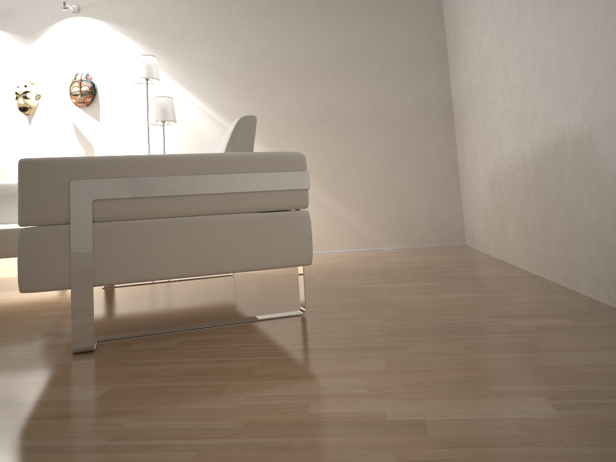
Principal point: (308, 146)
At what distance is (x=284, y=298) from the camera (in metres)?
2.26

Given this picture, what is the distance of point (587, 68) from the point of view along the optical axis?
1.75m

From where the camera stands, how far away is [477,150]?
357 cm

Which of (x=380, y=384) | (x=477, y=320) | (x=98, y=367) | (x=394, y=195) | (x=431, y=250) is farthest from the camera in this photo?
(x=394, y=195)

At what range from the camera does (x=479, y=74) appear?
3359mm

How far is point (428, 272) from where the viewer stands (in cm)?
279

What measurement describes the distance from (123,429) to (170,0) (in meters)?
4.40

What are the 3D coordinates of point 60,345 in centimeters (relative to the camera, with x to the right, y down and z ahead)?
(-77, 62, 165)

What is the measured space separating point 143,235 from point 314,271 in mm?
1704

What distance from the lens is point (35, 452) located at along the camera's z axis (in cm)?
88

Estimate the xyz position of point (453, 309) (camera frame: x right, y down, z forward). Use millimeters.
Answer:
(500, 560, 1813)

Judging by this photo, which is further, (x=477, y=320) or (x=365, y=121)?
(x=365, y=121)

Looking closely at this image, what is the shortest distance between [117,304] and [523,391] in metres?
1.90

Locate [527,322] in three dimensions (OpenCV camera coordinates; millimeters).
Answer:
(650, 520, 1556)

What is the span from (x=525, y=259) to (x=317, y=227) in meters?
2.07

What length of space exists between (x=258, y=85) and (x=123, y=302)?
259 cm

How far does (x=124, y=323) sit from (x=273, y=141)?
275cm

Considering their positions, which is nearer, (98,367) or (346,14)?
(98,367)

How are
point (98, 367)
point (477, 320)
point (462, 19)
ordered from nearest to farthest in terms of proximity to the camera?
point (98, 367)
point (477, 320)
point (462, 19)

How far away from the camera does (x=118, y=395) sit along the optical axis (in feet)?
3.74

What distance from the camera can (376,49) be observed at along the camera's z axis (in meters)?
4.55

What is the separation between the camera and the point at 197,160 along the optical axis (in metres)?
1.70

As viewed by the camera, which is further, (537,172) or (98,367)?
(537,172)
